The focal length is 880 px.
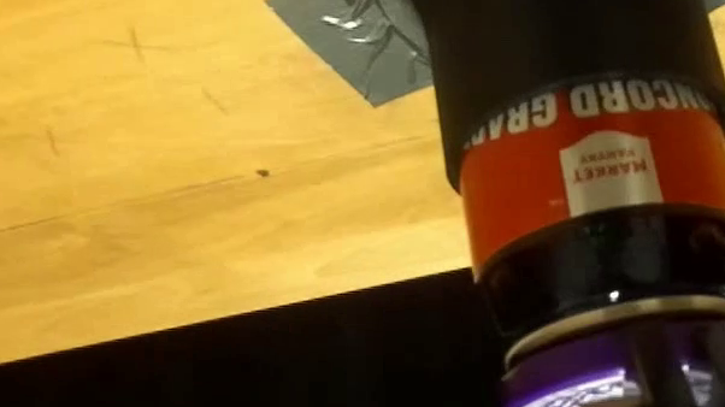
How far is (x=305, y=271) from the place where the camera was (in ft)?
1.576

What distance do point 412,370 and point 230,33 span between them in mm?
497

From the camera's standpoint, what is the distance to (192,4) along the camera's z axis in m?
0.283

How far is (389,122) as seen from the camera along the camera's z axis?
35.1cm

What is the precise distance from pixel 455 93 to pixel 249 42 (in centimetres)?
9.4

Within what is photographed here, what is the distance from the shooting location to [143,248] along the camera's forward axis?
1.437 feet

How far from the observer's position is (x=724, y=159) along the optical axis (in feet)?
0.696

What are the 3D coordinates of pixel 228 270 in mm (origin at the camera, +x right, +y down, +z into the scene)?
(-67, 35, 471)

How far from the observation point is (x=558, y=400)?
7.41 inches

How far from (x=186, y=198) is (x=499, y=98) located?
0.692 feet

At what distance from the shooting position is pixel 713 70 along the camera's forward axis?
223mm

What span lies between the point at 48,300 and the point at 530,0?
13.61 inches

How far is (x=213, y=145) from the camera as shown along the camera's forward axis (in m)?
0.359

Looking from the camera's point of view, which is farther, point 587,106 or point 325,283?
point 325,283

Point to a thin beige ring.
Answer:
(634,308)

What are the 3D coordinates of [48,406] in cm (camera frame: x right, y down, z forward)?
(-27.1, 18.0, 83.0)

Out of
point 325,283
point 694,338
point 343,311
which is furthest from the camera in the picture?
point 343,311

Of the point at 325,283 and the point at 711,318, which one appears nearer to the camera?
the point at 711,318
